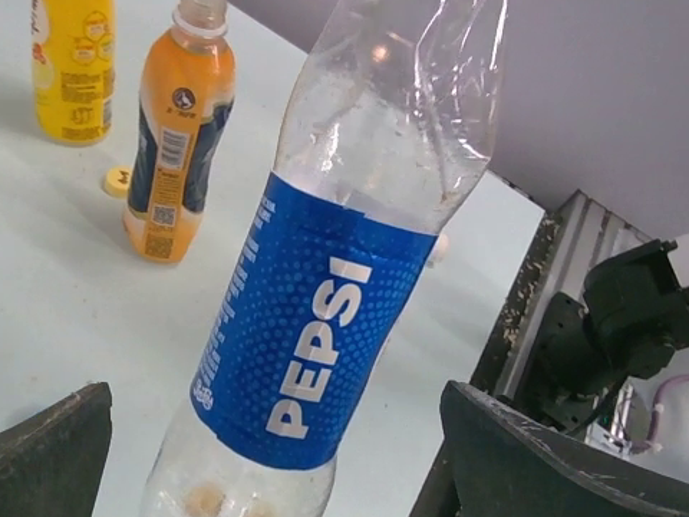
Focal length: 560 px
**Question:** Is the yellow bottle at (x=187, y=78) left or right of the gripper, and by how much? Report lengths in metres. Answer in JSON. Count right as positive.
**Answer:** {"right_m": -0.055}

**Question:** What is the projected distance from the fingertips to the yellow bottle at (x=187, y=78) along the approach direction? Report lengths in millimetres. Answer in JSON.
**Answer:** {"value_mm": 249}

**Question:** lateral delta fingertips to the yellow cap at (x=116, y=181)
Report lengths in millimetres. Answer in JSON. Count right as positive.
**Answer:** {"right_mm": -145}

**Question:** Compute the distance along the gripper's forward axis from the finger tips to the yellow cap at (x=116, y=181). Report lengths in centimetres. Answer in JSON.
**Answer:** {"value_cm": 33.8}

